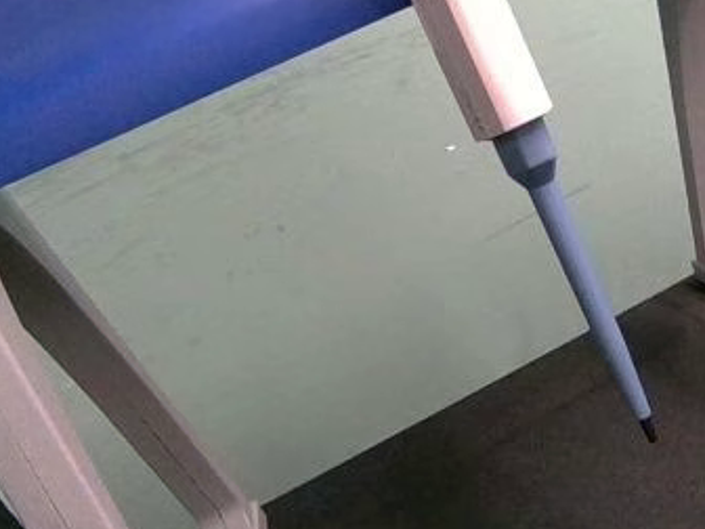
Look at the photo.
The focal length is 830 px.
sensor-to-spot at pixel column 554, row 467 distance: 35.4 cm
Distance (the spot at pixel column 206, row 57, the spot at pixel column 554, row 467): 22.1 cm
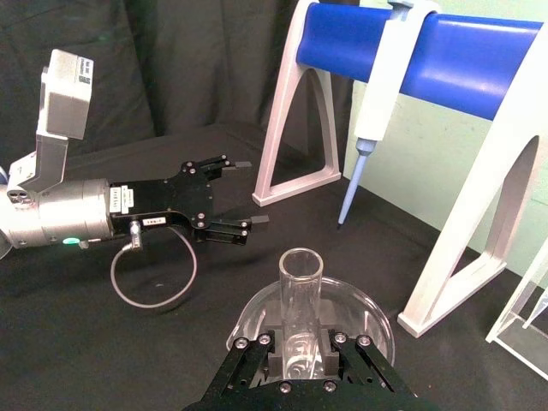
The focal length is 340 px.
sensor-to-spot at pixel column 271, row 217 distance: 50.4 cm
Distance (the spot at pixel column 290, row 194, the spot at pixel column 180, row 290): 24.3 cm
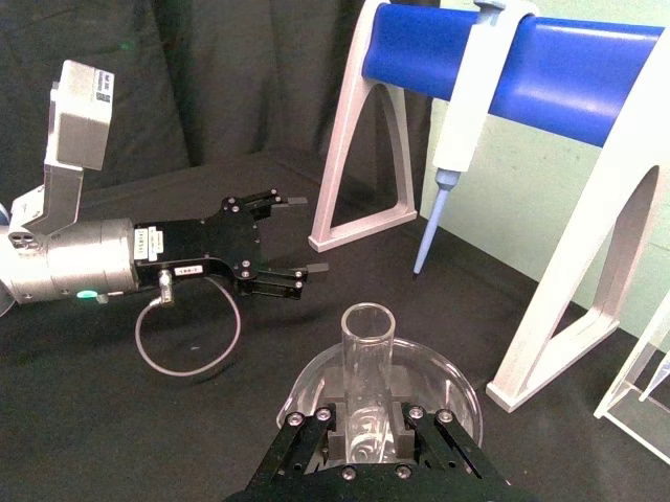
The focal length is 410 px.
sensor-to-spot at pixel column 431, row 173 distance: 91.0 cm
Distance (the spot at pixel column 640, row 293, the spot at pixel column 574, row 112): 55.0 cm
